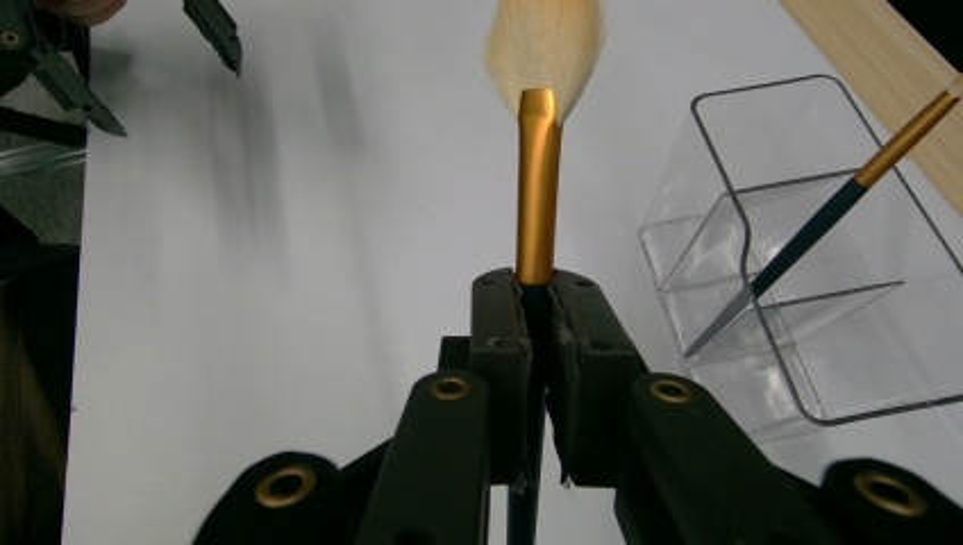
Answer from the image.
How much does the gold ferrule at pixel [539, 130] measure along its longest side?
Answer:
about 0.036 metres
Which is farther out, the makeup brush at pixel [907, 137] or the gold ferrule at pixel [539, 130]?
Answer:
the makeup brush
